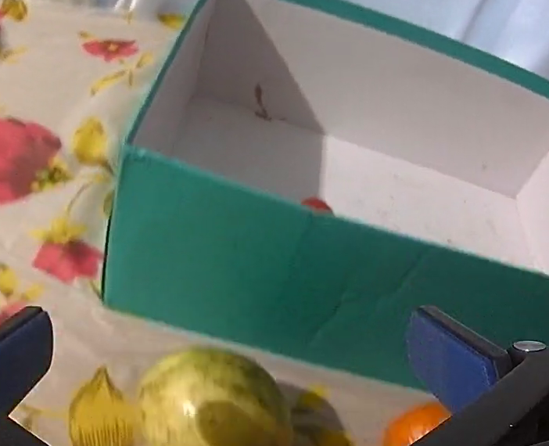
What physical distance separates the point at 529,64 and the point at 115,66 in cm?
42.3

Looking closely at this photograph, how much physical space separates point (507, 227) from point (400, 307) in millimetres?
220

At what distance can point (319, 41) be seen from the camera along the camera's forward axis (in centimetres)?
39.4

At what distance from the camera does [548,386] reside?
83 millimetres

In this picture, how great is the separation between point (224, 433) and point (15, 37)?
0.370 metres

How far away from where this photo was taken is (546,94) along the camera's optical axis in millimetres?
396

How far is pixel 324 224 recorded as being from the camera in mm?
227

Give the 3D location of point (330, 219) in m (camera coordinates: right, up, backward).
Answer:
(0.021, 0.001, -0.225)

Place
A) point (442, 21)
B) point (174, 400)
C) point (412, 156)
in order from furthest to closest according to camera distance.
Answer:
1. point (442, 21)
2. point (412, 156)
3. point (174, 400)

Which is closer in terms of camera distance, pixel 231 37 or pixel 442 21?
pixel 231 37

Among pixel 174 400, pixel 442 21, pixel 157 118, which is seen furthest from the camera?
pixel 442 21

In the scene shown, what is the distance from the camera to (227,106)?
434mm

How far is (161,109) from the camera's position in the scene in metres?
0.289

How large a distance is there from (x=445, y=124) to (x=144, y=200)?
0.273 m

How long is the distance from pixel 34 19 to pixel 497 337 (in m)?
0.431

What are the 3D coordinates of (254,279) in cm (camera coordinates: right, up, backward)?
(-0.9, -2.5, -25.7)

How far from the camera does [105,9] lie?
48.3 cm

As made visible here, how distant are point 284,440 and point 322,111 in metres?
0.269

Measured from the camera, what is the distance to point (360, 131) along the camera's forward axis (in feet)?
1.446

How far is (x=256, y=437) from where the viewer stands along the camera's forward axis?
0.705ft

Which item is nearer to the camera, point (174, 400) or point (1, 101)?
point (174, 400)

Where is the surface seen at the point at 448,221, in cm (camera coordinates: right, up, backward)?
(12.8, -0.1, -41.7)

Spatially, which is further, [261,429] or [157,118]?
[157,118]
